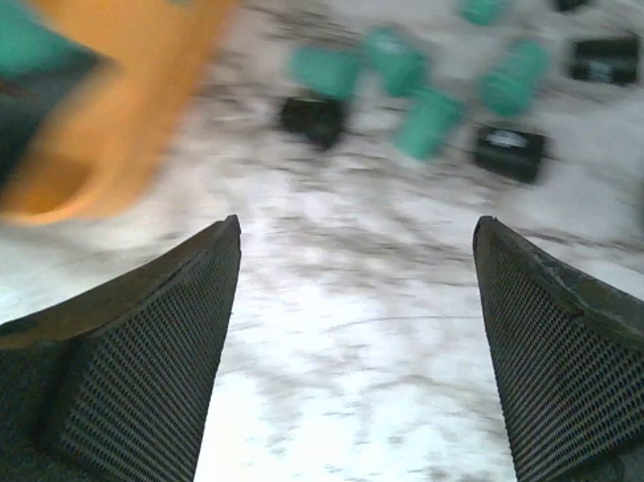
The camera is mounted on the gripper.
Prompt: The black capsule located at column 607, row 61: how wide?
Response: ~2.6 centimetres

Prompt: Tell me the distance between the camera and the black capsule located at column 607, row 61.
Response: ~30.8 centimetres

